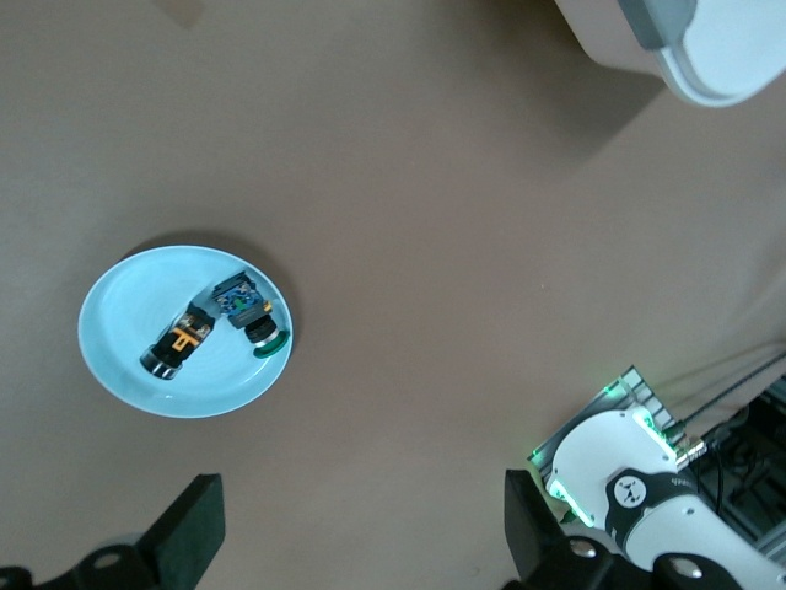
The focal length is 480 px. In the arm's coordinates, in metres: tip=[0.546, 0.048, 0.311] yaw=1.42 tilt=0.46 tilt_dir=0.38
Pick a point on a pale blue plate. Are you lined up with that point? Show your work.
Pale blue plate: pixel (135, 301)
Where the gripper would land: (299, 215)
Error right in the image ≈ -0.156 m
Error up in the image ≈ -0.064 m
Image right, in the arm's axes = (cos(yaw), sin(yaw)) = (cos(1.42), sin(1.42)) = (0.150, 0.989)
Image up, in the arm's axes = (-sin(yaw), cos(yaw)) = (-0.989, 0.150)
Move = error right · image right + error up · image up = -0.156 · (0.150, 0.989) + (-0.064) · (-0.989, 0.150) = (0.040, -0.164) m
Goal = tip + move = (0.546, 0.048) + (0.040, -0.164) = (0.586, -0.116) m
Distance to move = √(0.040² + (-0.164)²) = 0.169 m
Lined up (within 0.02 m)? 0.169 ≥ 0.02, so no
